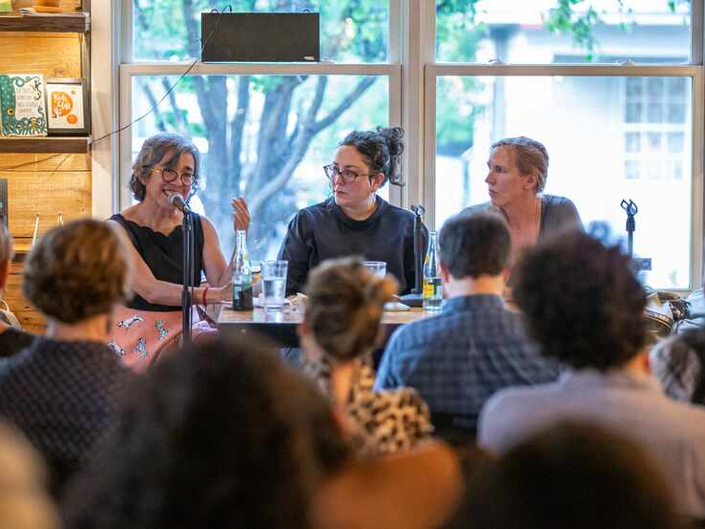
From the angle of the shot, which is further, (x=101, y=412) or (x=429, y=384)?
(x=429, y=384)

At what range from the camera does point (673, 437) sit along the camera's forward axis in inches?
111

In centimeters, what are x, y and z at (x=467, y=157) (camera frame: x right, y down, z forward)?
(51, -48, 812)

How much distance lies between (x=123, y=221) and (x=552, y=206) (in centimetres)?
167

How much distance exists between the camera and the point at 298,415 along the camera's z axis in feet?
5.87

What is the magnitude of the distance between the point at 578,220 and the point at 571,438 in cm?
568

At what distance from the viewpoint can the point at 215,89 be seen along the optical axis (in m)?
8.00

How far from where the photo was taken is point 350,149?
23.6ft

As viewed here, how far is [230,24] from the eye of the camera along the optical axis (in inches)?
308

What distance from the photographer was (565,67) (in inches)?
321

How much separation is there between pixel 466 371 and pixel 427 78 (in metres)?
4.28

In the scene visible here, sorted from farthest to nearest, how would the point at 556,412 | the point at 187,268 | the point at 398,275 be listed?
the point at 398,275 > the point at 187,268 > the point at 556,412

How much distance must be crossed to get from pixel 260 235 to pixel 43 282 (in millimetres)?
4747

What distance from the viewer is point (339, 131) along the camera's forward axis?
8.10 meters

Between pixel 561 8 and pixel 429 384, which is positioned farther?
pixel 561 8

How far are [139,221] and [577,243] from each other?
4.14 meters

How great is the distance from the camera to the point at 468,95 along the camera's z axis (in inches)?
318

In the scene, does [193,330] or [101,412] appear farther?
[193,330]

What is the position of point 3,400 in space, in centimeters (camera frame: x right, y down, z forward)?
(-62, 24, 322)

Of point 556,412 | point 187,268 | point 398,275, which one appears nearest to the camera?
point 556,412

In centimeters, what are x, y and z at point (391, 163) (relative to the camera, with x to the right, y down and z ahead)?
(16, -41, 742)

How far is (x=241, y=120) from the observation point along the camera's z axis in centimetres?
805

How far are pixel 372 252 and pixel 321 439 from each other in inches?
186
